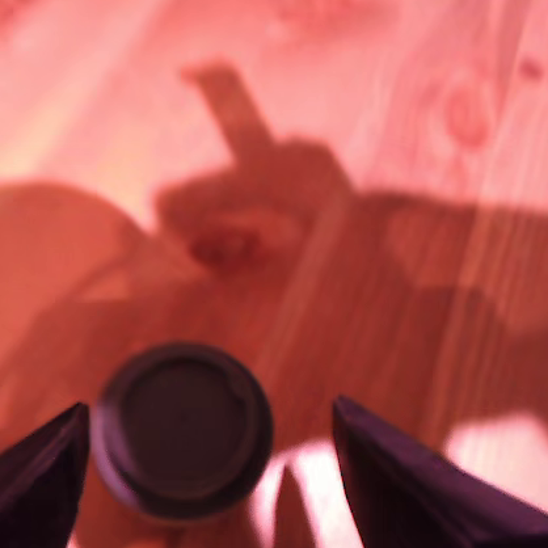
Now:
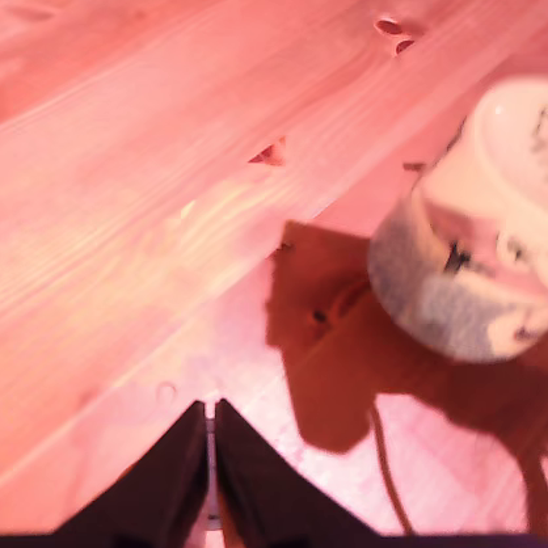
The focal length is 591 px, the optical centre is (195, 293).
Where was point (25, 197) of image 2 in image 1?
out of view
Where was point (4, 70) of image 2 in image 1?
out of view
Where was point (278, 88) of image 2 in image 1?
out of view
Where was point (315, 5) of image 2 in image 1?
out of view
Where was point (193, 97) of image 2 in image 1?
out of view
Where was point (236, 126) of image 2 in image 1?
out of view
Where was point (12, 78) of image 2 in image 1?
out of view
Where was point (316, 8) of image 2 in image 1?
out of view
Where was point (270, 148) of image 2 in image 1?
out of view
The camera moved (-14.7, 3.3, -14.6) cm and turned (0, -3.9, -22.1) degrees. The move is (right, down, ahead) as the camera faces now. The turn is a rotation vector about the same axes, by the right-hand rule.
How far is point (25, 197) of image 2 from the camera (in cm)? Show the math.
Match in image 1: out of view, so can't triangulate
Estimated depth: about 28.8 cm
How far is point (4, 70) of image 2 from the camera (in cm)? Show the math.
Match in image 1: out of view, so can't triangulate
Estimated depth: about 32.1 cm
